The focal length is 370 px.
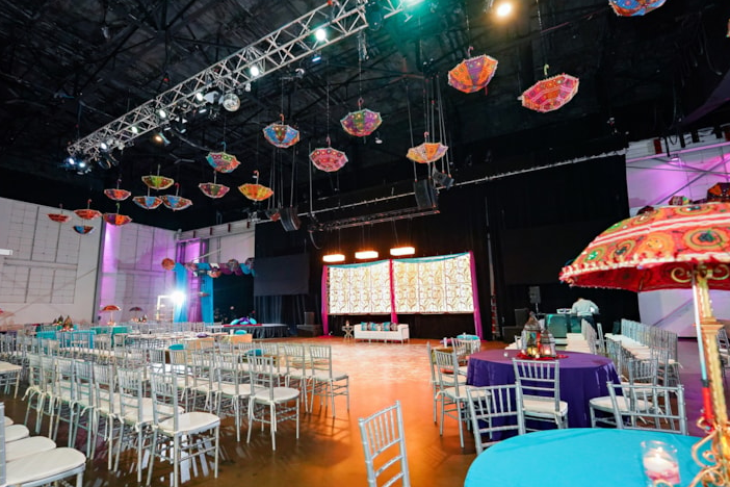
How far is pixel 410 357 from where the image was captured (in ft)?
29.8

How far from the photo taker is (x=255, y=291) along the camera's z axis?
53.0ft

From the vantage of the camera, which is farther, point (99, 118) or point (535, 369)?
point (99, 118)

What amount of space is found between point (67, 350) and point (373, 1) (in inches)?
304

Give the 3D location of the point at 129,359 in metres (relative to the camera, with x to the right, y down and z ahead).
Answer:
(-3.35, 1.65, 5.05)

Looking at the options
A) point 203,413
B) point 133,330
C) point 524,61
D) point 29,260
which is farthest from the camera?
point 29,260

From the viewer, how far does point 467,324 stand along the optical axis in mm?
12154

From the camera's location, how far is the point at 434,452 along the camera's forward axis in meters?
3.41

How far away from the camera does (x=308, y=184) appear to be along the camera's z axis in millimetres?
15512

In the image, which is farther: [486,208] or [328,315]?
[328,315]

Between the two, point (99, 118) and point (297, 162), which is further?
point (297, 162)

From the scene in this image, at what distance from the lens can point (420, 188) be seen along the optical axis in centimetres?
971

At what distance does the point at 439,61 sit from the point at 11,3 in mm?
8297

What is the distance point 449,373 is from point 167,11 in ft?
27.0

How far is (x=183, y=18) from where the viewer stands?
696 cm

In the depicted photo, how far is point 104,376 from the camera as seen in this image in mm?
3491

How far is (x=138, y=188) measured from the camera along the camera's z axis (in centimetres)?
1522

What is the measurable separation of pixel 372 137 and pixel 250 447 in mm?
10885

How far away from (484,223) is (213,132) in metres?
9.19

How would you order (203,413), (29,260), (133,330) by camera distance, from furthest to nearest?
(29,260), (133,330), (203,413)

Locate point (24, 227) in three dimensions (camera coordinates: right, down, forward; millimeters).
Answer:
(-12357, -577, 12841)

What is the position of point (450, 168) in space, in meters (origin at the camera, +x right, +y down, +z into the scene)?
(2.72, -2.39, 11.79)

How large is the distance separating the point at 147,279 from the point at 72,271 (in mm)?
3229
